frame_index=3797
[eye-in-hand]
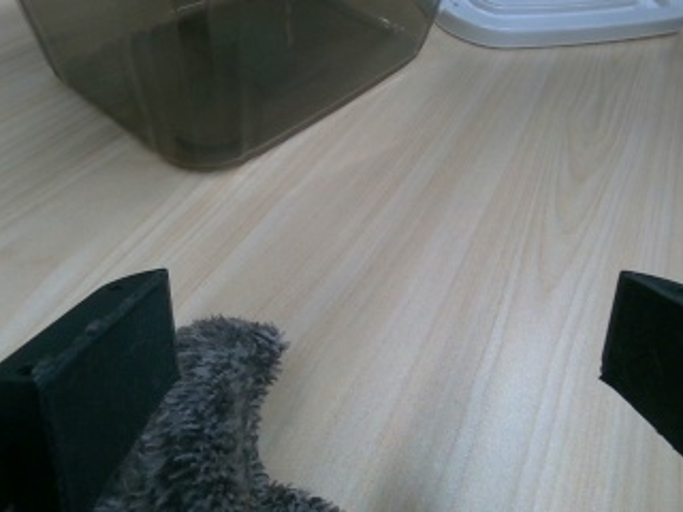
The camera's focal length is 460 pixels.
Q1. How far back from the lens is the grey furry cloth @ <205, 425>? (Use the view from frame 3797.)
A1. 102 mm

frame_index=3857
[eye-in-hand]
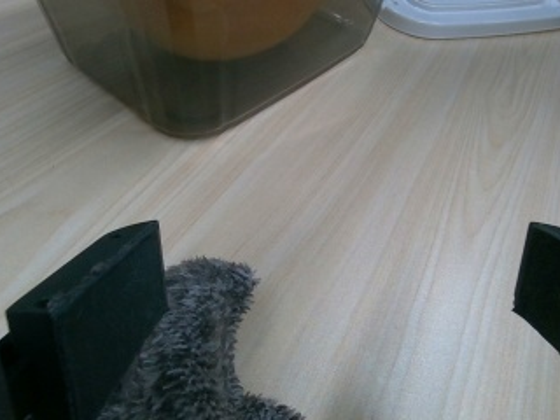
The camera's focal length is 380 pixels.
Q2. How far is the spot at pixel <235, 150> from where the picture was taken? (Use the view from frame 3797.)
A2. 207 mm

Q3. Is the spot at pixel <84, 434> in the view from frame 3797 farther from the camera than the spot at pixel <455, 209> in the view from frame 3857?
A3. no

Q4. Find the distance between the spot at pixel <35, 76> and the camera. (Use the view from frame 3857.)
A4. 235 mm

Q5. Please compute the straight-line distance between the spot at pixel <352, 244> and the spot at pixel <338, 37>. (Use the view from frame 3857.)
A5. 154 mm

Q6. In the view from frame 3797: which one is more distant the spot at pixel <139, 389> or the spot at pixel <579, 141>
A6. the spot at pixel <579, 141>

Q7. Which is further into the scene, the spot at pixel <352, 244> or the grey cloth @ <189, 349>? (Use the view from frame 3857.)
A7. the spot at pixel <352, 244>

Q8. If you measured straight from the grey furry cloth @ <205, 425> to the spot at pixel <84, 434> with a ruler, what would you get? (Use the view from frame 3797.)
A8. 43 mm

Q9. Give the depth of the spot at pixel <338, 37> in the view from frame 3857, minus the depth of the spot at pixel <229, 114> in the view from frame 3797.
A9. 64 mm

